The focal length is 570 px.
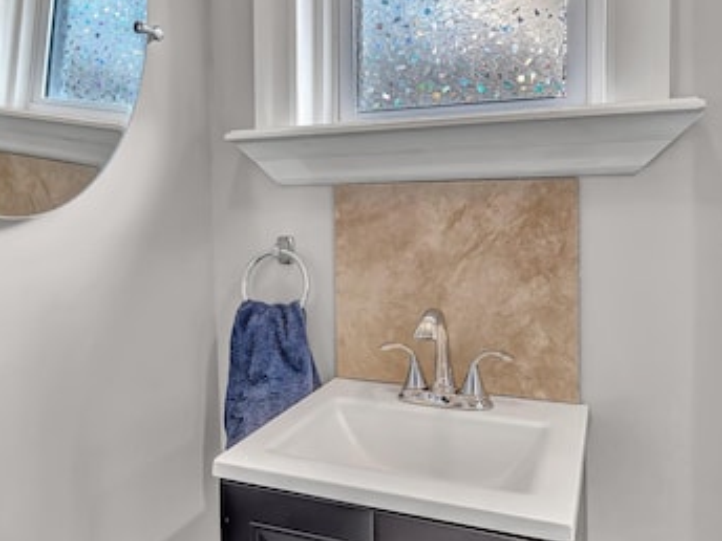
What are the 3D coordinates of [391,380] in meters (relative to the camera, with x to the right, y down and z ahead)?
(0.06, 0.22, 1.22)

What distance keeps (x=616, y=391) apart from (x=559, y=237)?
0.28 metres

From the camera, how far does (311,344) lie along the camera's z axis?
128 centimetres

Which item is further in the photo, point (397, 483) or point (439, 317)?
point (439, 317)

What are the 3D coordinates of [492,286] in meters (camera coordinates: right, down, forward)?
(0.25, 0.02, 1.11)

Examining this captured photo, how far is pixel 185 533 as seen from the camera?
129cm

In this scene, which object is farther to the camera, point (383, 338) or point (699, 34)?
point (383, 338)

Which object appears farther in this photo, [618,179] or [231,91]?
[231,91]

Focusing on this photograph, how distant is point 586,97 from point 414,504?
30.0 inches

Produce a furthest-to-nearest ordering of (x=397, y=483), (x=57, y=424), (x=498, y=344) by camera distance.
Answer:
(x=498, y=344)
(x=57, y=424)
(x=397, y=483)

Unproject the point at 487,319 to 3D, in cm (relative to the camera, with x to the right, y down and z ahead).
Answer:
(24, 9, 112)

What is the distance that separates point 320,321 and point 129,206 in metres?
0.46

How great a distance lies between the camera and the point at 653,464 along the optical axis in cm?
104

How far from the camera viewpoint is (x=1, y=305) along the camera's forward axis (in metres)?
0.83

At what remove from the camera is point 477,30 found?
3.65 ft

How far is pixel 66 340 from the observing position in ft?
3.12

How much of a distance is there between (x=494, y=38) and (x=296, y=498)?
0.90 meters

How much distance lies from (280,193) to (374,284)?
29cm

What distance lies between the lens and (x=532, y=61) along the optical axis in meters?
1.08

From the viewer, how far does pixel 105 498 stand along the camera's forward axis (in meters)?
1.06

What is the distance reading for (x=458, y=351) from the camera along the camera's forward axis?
3.76 ft

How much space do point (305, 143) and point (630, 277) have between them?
0.65 m

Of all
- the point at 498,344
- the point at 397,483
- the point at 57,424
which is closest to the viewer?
the point at 397,483
